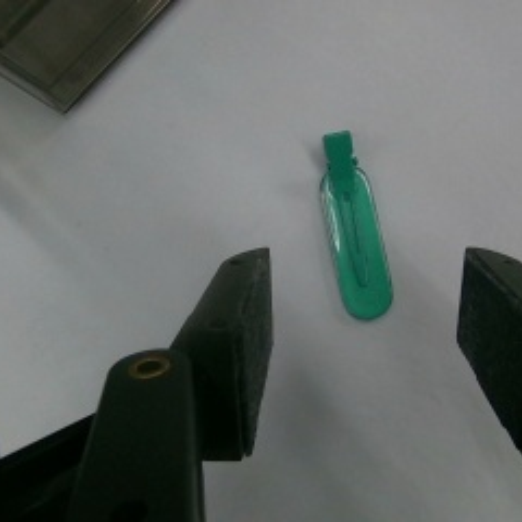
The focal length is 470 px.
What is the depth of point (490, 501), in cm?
13.6
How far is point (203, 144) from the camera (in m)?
0.142
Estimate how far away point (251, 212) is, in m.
0.141
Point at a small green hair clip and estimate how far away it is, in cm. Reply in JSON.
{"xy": [355, 242], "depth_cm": 13.7}
